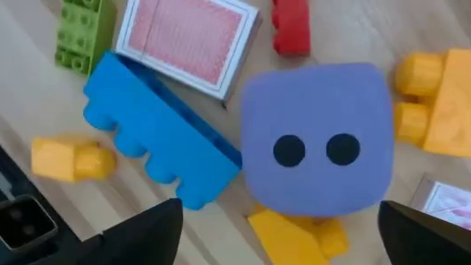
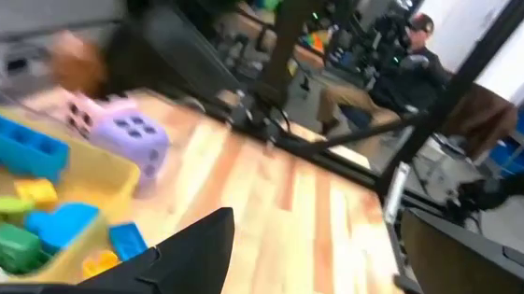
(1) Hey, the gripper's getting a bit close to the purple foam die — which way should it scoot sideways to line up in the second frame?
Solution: left
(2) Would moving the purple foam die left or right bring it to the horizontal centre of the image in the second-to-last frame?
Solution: left
